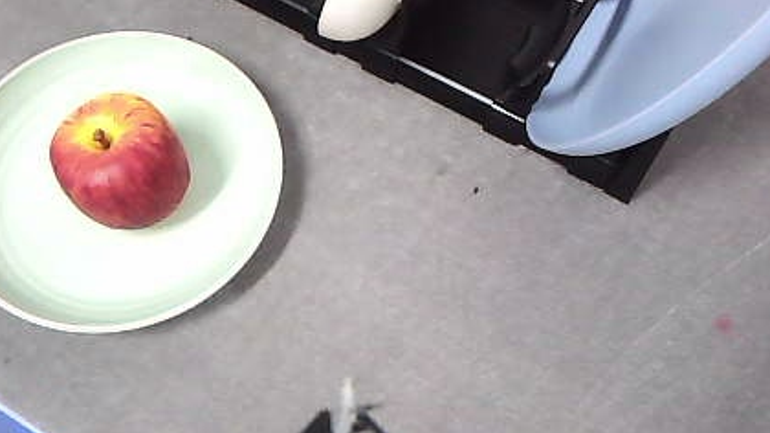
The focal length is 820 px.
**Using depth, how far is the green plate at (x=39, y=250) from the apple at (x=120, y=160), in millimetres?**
Looks like 90 millimetres.

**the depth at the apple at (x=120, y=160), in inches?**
That's 17.3 inches.

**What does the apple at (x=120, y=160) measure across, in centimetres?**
About 6.8 centimetres across.

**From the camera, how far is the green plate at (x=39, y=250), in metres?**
The depth is 0.488 metres.

